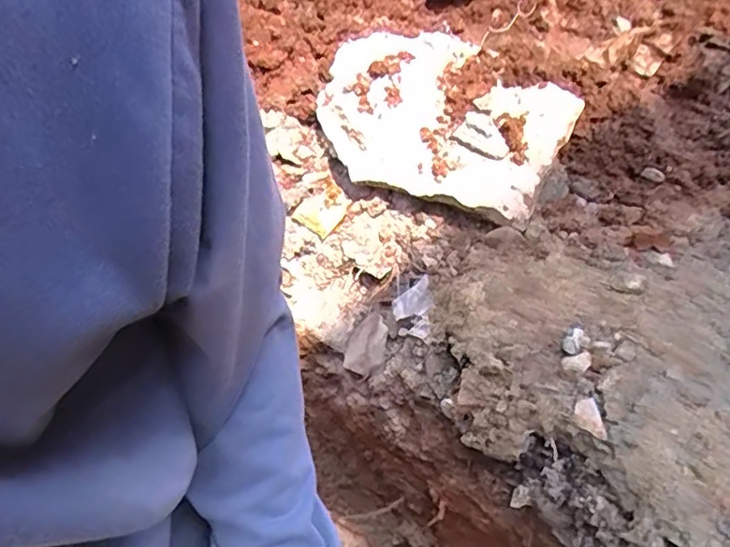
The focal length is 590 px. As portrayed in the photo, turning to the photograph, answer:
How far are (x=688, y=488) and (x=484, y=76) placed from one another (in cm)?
83.5

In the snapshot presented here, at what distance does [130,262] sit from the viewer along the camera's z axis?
0.749 ft

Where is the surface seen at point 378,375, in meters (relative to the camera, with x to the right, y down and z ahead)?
(0.027, 0.202, 1.157)

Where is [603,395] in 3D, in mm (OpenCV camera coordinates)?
(332, 169, 808)

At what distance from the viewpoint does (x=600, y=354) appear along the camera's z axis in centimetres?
85.7

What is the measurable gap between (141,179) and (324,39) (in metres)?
1.181

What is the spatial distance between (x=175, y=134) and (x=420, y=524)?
125.8cm

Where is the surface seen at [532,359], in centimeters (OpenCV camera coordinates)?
(25.3, 13.0, 87.7)

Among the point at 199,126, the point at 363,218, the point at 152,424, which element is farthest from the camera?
the point at 363,218

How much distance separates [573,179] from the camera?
1.166 meters

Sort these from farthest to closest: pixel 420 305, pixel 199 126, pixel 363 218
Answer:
pixel 363 218 → pixel 420 305 → pixel 199 126

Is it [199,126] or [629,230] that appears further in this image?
[629,230]

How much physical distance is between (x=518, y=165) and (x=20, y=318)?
3.307 feet

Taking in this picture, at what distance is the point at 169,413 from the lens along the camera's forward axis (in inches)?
13.87

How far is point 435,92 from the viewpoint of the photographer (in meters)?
1.190

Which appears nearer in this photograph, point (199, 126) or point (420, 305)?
point (199, 126)

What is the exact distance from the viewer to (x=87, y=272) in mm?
215

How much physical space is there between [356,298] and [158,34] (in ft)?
3.346

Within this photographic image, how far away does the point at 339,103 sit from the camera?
1.213 m

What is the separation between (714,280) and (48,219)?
41.44 inches

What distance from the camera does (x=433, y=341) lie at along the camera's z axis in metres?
1.056

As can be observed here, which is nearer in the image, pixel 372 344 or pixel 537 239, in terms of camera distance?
pixel 537 239

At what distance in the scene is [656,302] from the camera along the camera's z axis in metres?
0.934
